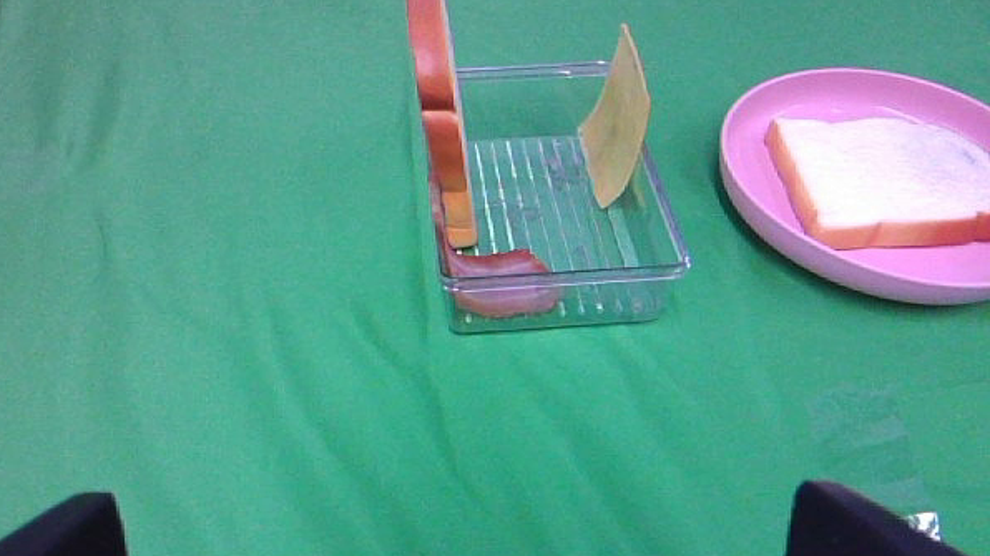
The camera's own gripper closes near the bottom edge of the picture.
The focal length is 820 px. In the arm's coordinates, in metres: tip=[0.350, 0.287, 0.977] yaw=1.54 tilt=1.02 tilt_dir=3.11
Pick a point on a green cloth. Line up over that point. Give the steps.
Green cloth: at (422, 543)
Going straight down, the gripper lands: below the image
Error right in the image ≈ -0.009 m
Error up in the image ≈ 0.106 m
Image right, in the arm's axes = (cos(yaw), sin(yaw)) = (cos(1.54), sin(1.54)) = (0.031, 1.000)
Image up, in the arm's axes = (-sin(yaw), cos(yaw)) = (-1.000, 0.031)
Move = error right × image right + error up × image up = -0.009 × (0.031, 1.000) + 0.106 × (-1.000, 0.031) = (-0.106, -0.006) m
Target = tip + move = (0.350, 0.287) + (-0.106, -0.006) = (0.244, 0.281) m
Distance to move = √((-0.106)² + (-0.006)²) = 0.106 m
Already lined up (within 0.02 m)? 0.106 ≥ 0.02, so no
